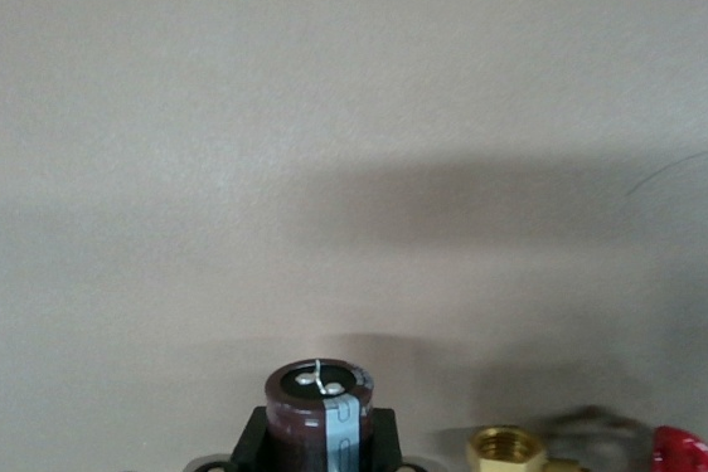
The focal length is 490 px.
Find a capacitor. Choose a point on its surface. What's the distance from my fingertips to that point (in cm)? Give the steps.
Where the fingertips would meet: pixel (322, 452), depth: about 16.4 cm
Capacitor: pixel (320, 452), depth: about 12.9 cm
Ahead = object depth - fingertip depth = 12.9 - 16.4 = -3.5 cm
Right of the fingertips: about 0.2 cm
Down from the fingertips: about -1.3 cm
Distance = sqrt(ahead^2 + right^2 + down^2) = sqrt((-3.5)^2 + 0.2^2 + (-1.3)^2) = 3.7 cm
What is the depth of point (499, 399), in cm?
18.2
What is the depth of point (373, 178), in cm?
17.4
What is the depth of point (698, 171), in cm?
16.0
